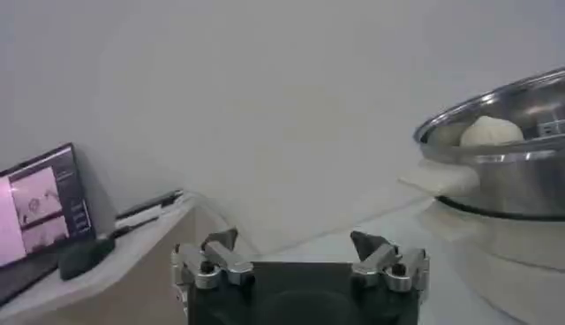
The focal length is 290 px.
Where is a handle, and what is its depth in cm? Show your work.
Location: (440, 178)
Opposite edges: (406, 173), (477, 186)
Apparent size = sqrt((477 - 406)**2 + (186 - 173)**2) = 72 px
Real size ~ 7.6 cm
Distance from the camera = focal length * real size / apparent size = 290 * 7.6 / 72 = 30.6 cm
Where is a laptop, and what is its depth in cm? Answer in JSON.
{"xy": [46, 222], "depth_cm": 73.9}
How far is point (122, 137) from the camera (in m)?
0.74
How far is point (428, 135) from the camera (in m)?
0.41
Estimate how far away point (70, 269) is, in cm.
46.3
